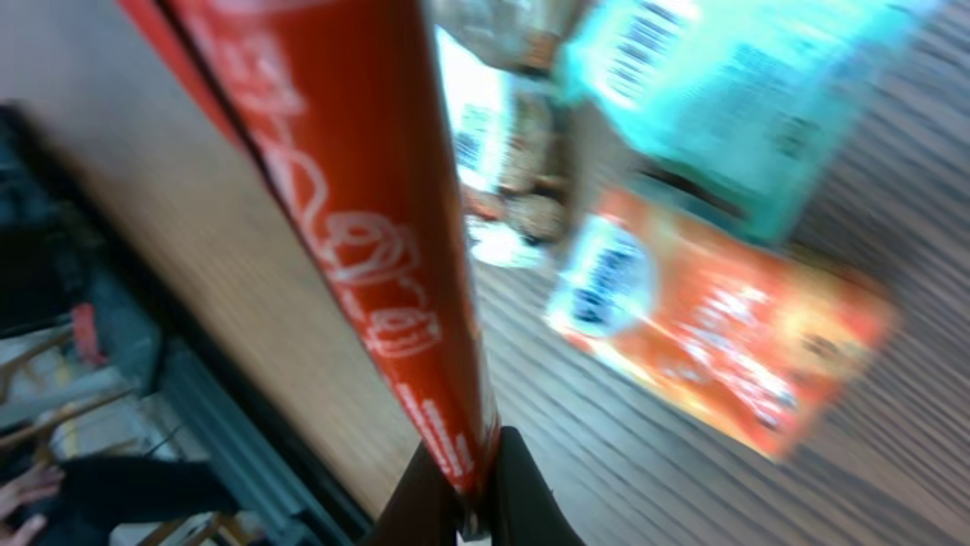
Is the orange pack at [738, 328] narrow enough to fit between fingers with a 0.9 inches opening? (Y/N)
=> N.
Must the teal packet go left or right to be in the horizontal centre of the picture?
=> Left.
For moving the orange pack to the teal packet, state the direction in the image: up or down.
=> Up.
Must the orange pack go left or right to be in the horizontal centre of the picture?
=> Left.
